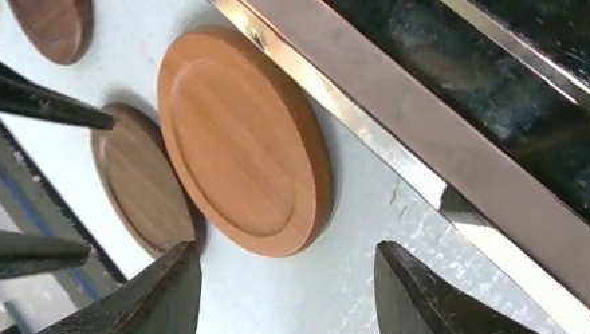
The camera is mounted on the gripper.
Prompt: Please tell me the depth of the point at (51, 70) as seen from the camera. (in inches)
Response: Somewhere near 12.9 in.

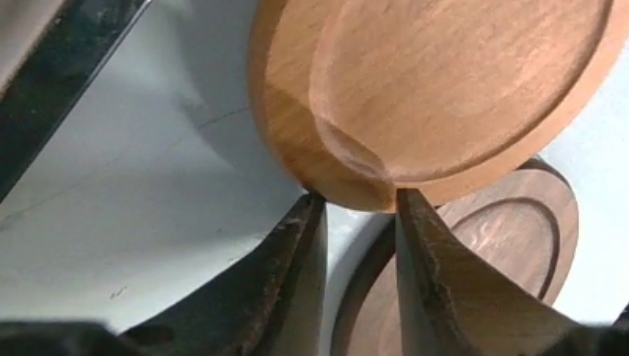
Prompt: Please tell me the depth of the point at (160, 212) as seen from the camera. (in inches)
Response: Somewhere near 5.3 in.

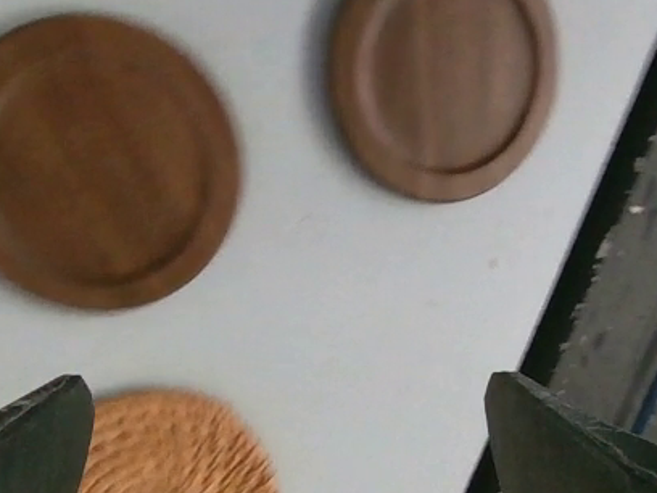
Prompt: Please tell me the depth of the point at (31, 247) as seen from the camera. (in inches)
Response: Somewhere near 8.1 in.

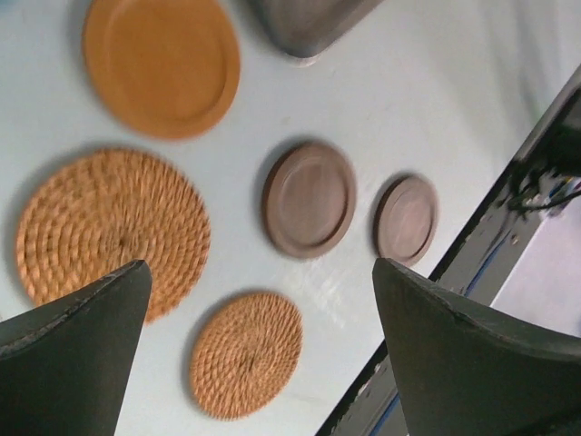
Prompt: Please tell me the depth of the point at (73, 58) as seen from the camera. (in inches)
Response: Somewhere near 7.4 in.

